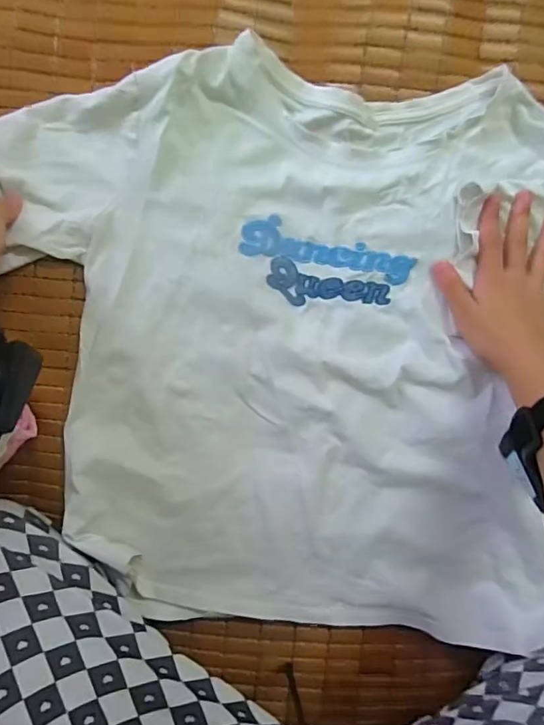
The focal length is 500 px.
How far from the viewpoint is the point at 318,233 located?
46.1 centimetres

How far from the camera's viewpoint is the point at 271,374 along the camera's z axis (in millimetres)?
460

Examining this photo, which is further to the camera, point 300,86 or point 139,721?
point 300,86

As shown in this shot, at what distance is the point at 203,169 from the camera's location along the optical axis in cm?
43.9

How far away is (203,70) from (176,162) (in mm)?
77

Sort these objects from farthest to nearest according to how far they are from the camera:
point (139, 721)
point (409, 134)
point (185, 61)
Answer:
point (409, 134)
point (185, 61)
point (139, 721)

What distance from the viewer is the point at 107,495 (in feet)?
1.474

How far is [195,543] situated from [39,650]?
0.525 ft

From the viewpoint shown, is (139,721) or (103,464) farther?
(103,464)

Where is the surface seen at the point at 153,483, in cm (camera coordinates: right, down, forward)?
(-11.3, 11.4, 45.8)

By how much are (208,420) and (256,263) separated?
0.151 m

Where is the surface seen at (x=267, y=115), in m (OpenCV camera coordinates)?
(-0.007, -0.221, 0.450)

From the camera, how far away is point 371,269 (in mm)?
464

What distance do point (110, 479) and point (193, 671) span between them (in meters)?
0.175

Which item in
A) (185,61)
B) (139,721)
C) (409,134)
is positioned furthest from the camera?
(409,134)

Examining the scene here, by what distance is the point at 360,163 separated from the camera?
458mm

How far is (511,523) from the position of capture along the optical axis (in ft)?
1.606

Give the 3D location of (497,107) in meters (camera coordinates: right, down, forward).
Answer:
(0.194, -0.223, 0.457)

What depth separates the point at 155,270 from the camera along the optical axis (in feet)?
1.426

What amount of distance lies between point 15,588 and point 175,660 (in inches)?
5.60

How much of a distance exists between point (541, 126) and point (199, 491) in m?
0.453

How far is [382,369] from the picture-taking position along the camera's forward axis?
0.462 meters

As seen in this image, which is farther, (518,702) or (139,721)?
(518,702)
